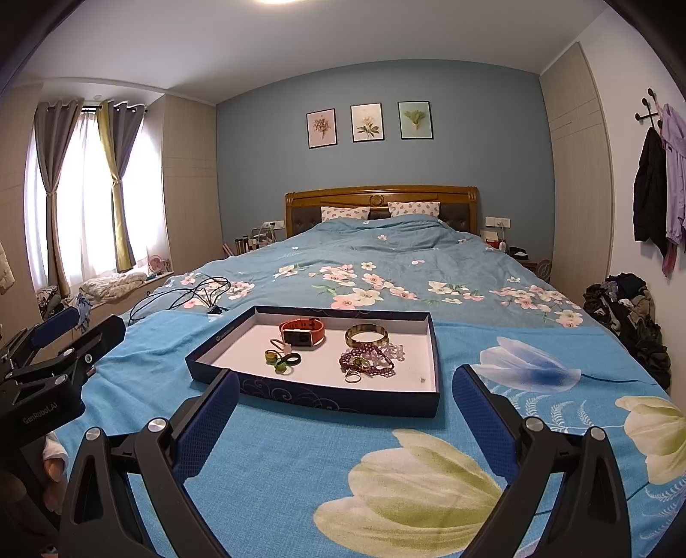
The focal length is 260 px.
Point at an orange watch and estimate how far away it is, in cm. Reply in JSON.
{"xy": [305, 332], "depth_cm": 36.2}
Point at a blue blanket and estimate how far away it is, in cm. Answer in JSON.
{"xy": [294, 481], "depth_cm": 16.8}
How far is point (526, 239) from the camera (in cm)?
202.8
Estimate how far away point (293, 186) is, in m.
2.458
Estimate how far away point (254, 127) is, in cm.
233.0
